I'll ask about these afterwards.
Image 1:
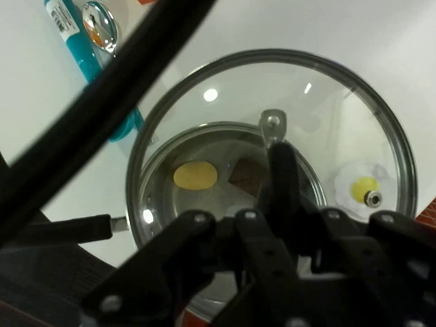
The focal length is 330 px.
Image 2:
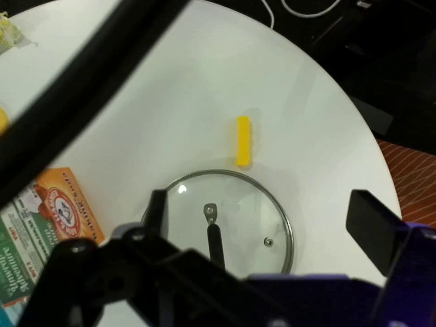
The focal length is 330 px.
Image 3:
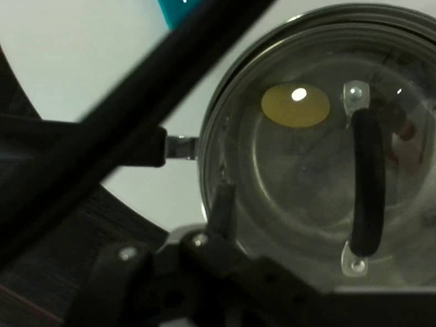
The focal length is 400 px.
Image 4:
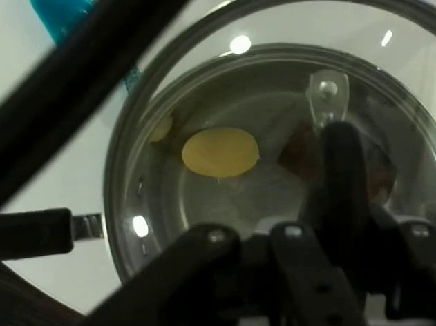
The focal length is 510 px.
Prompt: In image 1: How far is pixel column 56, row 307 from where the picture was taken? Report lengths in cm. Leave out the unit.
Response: 124.6

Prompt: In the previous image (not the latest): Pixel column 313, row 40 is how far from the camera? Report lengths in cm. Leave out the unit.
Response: 23.7

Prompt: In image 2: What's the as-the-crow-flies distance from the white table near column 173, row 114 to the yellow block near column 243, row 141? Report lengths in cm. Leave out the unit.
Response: 8.2

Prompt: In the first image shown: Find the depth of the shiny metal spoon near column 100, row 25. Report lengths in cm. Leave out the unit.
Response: 37.5

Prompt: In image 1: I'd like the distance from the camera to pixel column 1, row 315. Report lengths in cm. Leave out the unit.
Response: 126.3

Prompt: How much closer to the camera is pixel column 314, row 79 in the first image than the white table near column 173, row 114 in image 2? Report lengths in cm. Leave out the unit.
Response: 15.8

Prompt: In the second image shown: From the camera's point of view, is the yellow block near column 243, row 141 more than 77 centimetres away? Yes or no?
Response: no

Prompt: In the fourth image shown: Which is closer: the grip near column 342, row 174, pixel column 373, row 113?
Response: grip near column 342, row 174

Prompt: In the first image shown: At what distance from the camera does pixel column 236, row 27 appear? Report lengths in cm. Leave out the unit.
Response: 37.7

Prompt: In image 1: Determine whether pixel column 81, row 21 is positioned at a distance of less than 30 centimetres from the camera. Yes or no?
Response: no

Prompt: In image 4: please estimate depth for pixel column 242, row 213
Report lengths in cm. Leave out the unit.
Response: 21.3

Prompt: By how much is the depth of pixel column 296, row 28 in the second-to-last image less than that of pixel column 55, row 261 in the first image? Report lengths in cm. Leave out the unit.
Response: 99.9

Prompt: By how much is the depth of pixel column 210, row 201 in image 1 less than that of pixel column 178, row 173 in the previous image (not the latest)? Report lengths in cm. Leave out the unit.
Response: 13.2

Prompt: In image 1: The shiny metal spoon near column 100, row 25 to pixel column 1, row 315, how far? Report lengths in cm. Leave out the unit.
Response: 134.9

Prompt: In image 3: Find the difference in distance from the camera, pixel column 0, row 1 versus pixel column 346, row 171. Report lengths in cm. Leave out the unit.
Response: 6.4

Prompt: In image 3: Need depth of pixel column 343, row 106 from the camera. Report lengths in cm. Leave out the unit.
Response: 27.7

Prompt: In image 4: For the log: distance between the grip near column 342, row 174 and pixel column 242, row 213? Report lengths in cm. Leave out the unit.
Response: 7.2

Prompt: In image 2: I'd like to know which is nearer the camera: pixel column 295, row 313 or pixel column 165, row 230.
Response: pixel column 295, row 313

